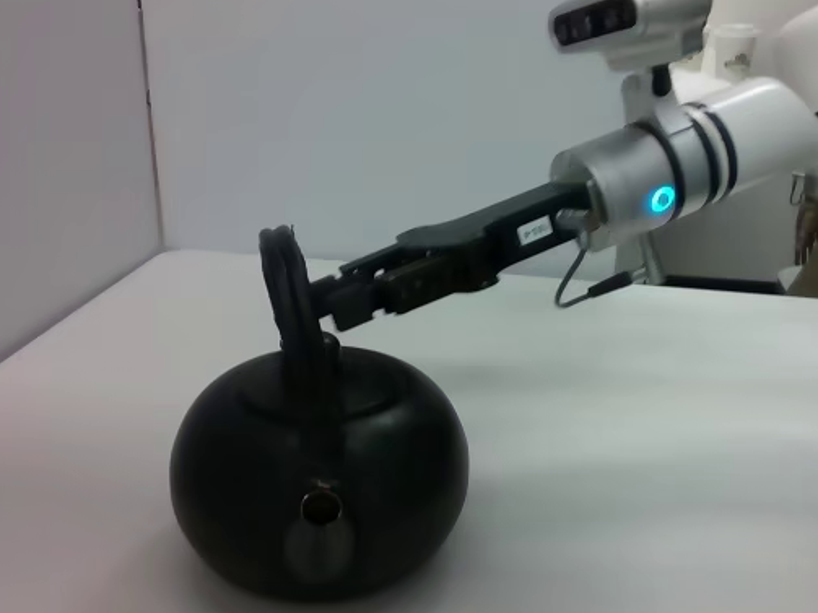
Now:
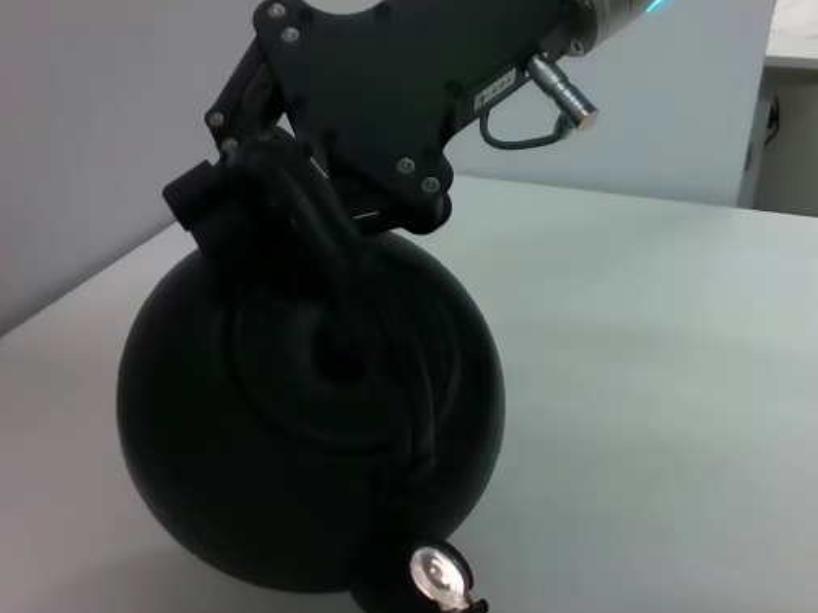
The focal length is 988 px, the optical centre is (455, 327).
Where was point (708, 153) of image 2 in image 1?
hidden
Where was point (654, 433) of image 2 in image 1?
[532, 511]
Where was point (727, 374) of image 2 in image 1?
[603, 448]
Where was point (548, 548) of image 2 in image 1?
out of view
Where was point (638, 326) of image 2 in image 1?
[518, 404]
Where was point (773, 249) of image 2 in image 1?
[647, 321]
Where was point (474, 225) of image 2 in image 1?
hidden
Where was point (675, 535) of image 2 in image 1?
out of view
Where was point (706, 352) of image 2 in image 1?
[583, 426]
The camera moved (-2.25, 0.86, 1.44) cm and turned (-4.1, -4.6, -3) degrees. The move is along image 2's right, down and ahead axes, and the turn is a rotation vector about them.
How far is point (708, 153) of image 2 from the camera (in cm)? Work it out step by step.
In image 1: hidden, so can't triangulate
Depth by eye ≈ 77.4 cm
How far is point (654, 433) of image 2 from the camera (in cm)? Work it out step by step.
In image 1: (532, 511)
Lens distortion: small
With the camera's turn undone = (532, 511) rotated by (4.1, 4.6, 3) degrees = (603, 446)
Disparity in x = 603 - 654 = -51 px
Pixels from centre = 603 - 455 = 148 px
Depth = (focal length × move right - pixels from centre × move ahead) / disparity = (988 × (-2.25) - 148 × 1.44) / (-51) = (-2223 - 213.12) / (-51) = -2436.12 / (-51) = 47.8 cm
